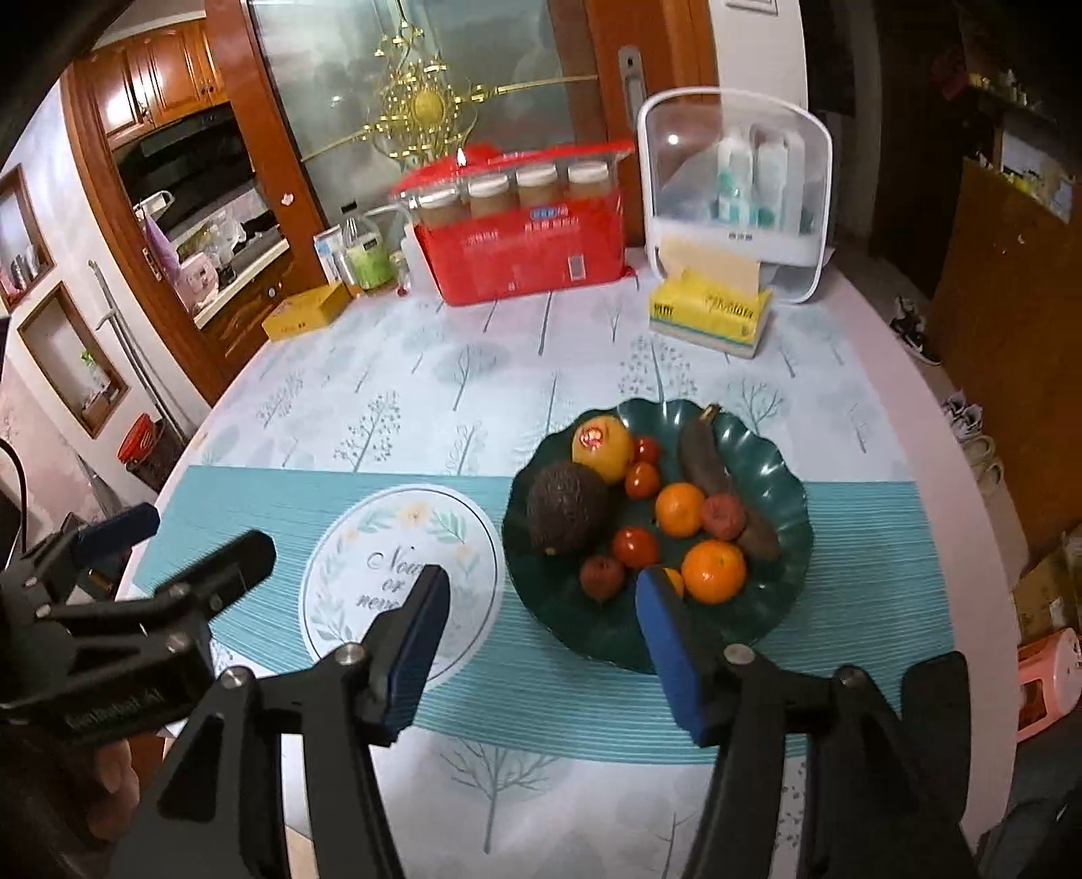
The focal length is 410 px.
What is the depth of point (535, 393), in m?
0.45
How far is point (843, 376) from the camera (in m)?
0.39
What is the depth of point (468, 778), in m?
0.22
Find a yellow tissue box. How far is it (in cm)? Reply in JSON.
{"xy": [313, 310], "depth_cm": 65.4}
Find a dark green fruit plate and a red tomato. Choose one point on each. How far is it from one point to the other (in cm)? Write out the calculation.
Dark green fruit plate: pixel (595, 630), depth ≈ 26.4 cm
Red tomato: pixel (636, 548), depth ≈ 27.9 cm
Offset across the image ≈ 6.2 cm
Depth offset = 27.9 - 26.4 = 1.5 cm
Total distance = sqrt(offset across the image^2 + depth offset^2) = sqrt(6.2^2 + 1.5^2) = 6.4 cm
